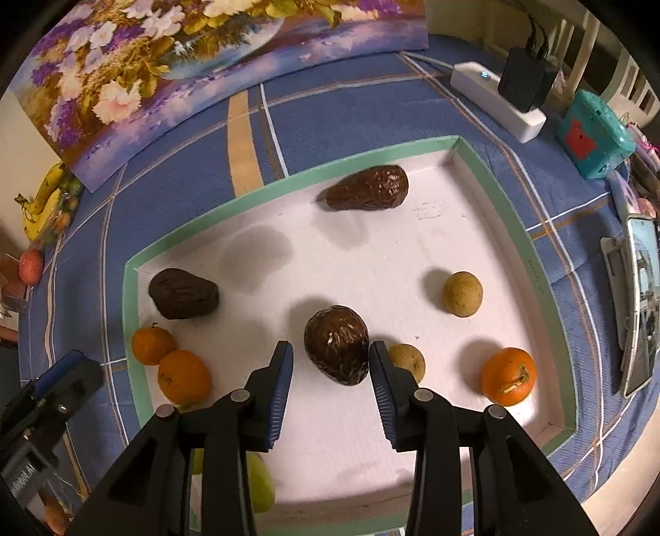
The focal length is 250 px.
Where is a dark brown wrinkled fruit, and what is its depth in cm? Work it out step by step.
Position in the image: (336, 344)
Opposite edges: (336, 305), (336, 382)
Apparent span = 382 - 305 = 77 px
Real span ~ 4.0 cm
Depth = focal length * real span / apparent span = 250 * 4.0 / 77 = 13.0 cm
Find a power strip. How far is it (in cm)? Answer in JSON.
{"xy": [495, 99], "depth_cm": 16.4}
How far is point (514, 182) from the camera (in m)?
0.159
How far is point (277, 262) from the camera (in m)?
0.171
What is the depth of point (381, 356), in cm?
9.6
